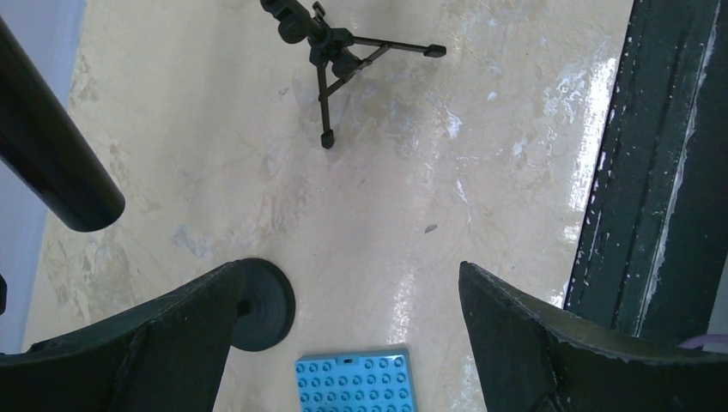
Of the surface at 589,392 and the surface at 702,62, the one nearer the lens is the surface at 589,392.
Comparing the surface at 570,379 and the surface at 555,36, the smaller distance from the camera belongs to the surface at 570,379.
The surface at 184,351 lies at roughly ninety-nine millimetres from the camera.
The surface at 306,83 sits four hundred thirty-five millimetres from the camera.
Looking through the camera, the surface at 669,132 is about three hundred twenty-nine millimetres away.
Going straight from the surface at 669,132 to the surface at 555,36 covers one hundred thirty-seven millimetres.
